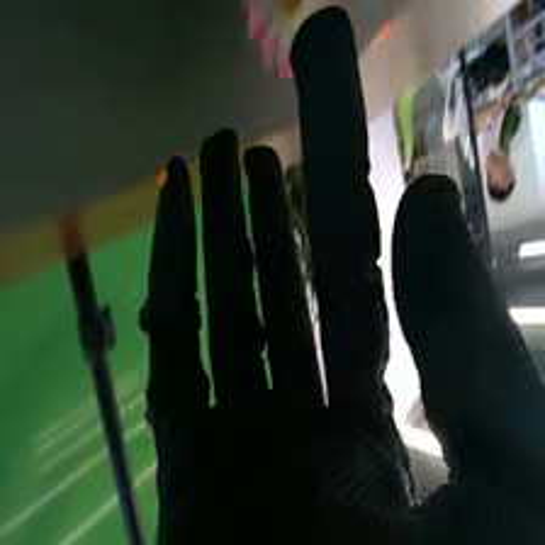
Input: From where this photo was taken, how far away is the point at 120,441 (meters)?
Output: 0.334
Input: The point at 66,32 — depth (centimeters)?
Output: 10.0
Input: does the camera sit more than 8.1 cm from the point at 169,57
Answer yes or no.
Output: yes
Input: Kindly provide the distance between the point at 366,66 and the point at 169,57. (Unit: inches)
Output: 7.7
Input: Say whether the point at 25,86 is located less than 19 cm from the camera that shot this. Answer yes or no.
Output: yes
